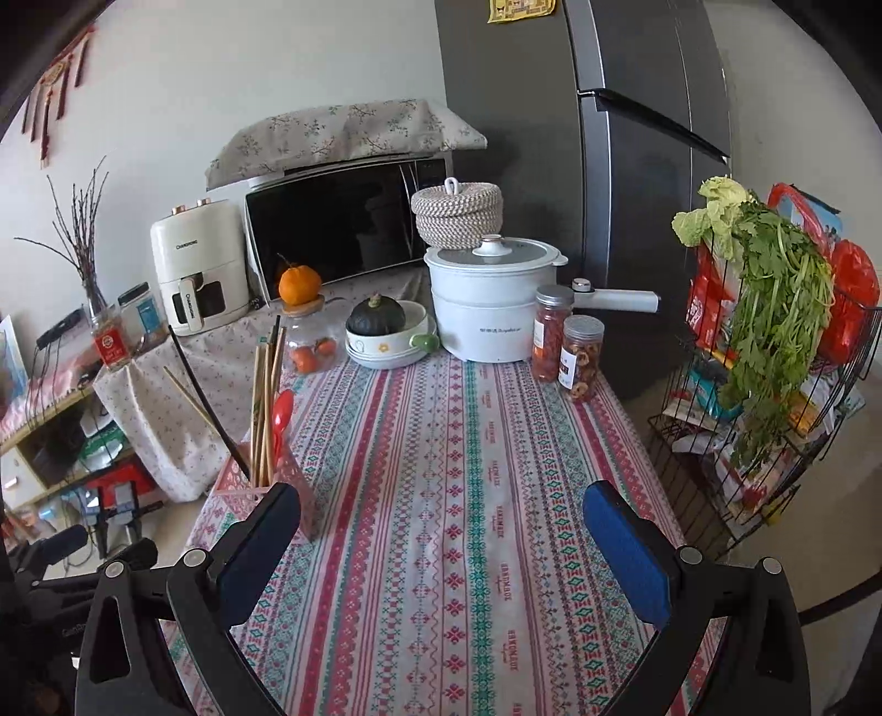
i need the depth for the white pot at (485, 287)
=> 47.9 cm
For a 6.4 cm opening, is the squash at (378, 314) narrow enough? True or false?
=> false
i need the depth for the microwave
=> 62.6 cm
